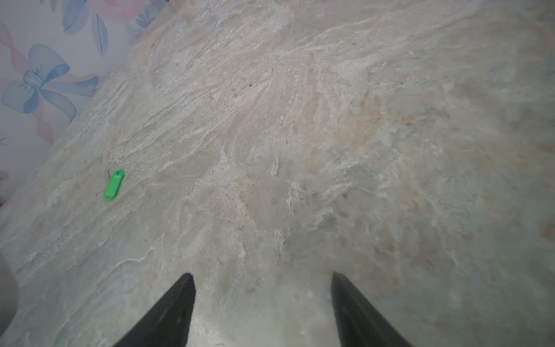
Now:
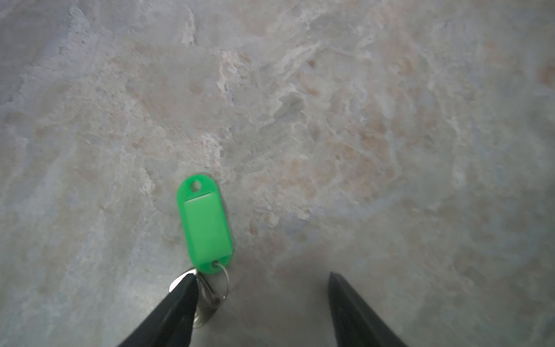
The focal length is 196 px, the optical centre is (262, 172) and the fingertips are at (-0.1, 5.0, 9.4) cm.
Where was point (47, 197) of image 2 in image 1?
[195, 248]
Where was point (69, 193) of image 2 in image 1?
[205, 248]
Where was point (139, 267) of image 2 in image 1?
[232, 300]
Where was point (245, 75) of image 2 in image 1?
[302, 197]
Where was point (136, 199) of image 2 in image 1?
[236, 260]
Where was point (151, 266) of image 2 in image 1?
[237, 302]
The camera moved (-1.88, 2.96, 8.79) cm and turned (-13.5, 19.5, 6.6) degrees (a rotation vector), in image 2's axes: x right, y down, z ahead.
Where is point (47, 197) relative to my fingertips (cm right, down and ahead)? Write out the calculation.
Match in image 1: (195, 248)
Lens distortion: small
Without the rotation = (195, 248) rotated by (13.5, -19.5, -6.6) degrees = (124, 219)
Disparity in x = 124 − 47 = 77 px
Pixels from centre = 124 − 262 = -138 px
Depth = (focal length × move right − pixels from centre × move ahead) ÷ disparity = (196 × (-1.88) − (-138) × 8.79) ÷ 77 = (-368.48 − (-1213.02)) ÷ 77 = 844.54 ÷ 77 = 11.0 cm
Right of the camera = (x − centre x) × depth ÷ focal length = (47 − 262) × 11.0 ÷ 196 = -12.1 cm
Down from the camera = (y − centre y) × depth ÷ focal length = (197 − 172) × 11.0 ÷ 196 = 1.4 cm
Offset = (right, down, depth) − fingertips = (-12.1, 1.4, 11.0) − (-0.1, 5.0, 9.4) = (-12.0, -3.6, 1.6) cm
If I closed now, would that point be between the fingertips? no
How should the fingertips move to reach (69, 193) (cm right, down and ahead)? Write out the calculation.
Match in image 1: (205, 248)
Lens distortion: small
Without the rotation = (205, 248) rotated by (13.5, -19.5, -6.6) degrees = (137, 217)
Disparity in x = 137 − 69 = 68 px
Pixels from centre = 137 − 262 = -125 px
Depth = (focal length × move right − pixels from centre × move ahead) ÷ disparity = (196 × (-1.88) − (-125) × 8.79) ÷ 68 = (-368.48 − (-1098.75)) ÷ 68 = 730.27 ÷ 68 = 10.7 cm
Right of the camera ≈ -10.6 cm
Down from the camera ≈ 1.0 cm
Offset = (right, down, depth) − fingertips = (-10.6, 1.0, 10.7) − (-0.1, 5.0, 9.4) = (-10.5, -4.0, 1.3) cm
If I closed now, would that point be between the fingertips? no
